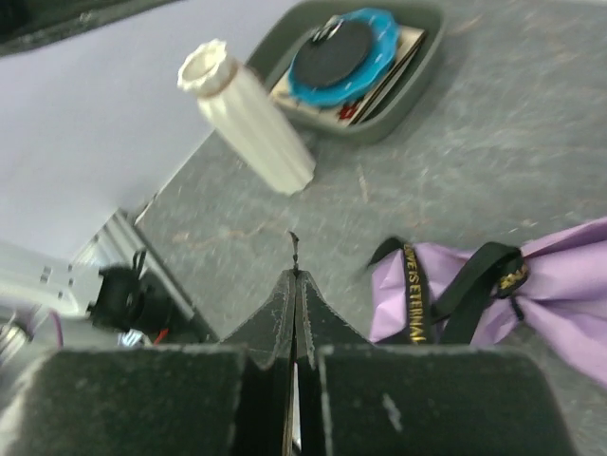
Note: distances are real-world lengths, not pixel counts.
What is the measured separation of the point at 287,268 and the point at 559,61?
46.5 cm

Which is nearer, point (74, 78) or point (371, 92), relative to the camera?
point (371, 92)

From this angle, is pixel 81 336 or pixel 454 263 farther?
pixel 81 336

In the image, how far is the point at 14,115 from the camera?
603mm

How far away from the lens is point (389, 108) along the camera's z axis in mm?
504

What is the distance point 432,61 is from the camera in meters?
0.526

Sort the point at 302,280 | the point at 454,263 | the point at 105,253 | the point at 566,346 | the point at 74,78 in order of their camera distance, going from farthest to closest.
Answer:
the point at 105,253 > the point at 74,78 > the point at 454,263 > the point at 566,346 > the point at 302,280

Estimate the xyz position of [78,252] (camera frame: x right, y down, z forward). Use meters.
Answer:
(-0.480, 0.050, 0.789)

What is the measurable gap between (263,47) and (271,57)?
2.5 centimetres

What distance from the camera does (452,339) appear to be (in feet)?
1.150

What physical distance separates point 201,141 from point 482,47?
0.541 m

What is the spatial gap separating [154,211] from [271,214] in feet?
0.945

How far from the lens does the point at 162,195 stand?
755mm

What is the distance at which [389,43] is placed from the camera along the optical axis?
0.564 metres

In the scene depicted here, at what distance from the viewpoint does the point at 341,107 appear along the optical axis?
58.8 cm

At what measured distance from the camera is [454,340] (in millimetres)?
350

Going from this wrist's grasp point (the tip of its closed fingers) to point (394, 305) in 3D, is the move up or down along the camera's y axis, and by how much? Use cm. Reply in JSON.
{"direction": "down", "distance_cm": 5.9}

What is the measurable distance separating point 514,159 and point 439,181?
0.304ft

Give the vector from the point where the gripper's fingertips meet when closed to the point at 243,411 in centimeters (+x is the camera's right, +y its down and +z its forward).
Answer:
(-0.4, -0.2, -11.2)

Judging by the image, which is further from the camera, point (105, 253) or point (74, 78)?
point (105, 253)

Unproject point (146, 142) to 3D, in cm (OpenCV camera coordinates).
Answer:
(-32.3, -18.1, 76.6)

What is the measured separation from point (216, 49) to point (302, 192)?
24.3 centimetres

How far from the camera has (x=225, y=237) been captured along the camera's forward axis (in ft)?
2.053

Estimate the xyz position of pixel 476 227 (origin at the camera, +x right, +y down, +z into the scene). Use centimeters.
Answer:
(21.2, -0.2, 44.7)

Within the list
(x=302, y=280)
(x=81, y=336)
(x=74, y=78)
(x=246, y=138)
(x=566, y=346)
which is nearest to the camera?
(x=302, y=280)

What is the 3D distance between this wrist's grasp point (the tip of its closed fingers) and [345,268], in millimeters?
360

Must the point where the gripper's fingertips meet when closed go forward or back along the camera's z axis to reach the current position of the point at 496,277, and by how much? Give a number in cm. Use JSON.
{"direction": "forward", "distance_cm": 18.4}
